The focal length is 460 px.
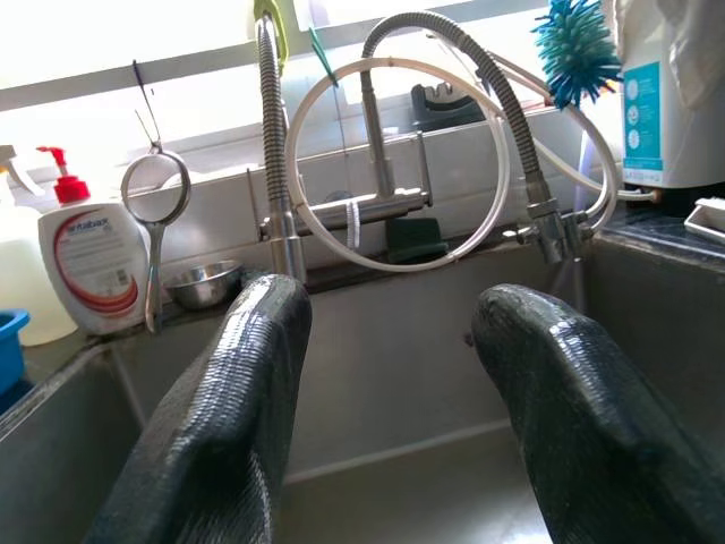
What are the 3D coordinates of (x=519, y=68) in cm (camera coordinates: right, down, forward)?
(13.1, -17.6, 39.5)

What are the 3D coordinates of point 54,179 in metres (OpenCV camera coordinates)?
(-0.326, -0.093, 0.463)

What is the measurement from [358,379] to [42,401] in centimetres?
30.1

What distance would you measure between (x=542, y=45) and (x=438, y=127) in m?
0.196

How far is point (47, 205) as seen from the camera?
0.458 meters

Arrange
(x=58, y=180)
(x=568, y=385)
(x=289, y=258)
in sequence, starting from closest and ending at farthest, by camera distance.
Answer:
(x=568, y=385) < (x=289, y=258) < (x=58, y=180)

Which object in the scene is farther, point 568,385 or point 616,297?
point 616,297

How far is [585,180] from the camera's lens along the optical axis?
46.8 cm

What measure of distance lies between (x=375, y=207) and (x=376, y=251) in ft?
0.203

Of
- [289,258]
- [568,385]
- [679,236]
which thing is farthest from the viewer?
[679,236]

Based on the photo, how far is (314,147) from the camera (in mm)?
524

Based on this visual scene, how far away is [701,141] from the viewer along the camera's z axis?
422mm

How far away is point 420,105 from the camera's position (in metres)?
0.573

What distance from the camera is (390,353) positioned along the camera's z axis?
521 mm

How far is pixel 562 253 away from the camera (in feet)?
1.253

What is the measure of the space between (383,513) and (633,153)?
47.9cm

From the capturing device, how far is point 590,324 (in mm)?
72

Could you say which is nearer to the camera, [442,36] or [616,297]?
[442,36]

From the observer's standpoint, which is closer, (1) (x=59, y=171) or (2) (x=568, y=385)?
(2) (x=568, y=385)

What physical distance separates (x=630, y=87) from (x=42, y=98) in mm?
641

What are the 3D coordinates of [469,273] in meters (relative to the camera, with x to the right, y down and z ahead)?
(0.113, 0.005, 0.511)

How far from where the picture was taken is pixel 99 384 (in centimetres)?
44.2

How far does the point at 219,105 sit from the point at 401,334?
374mm
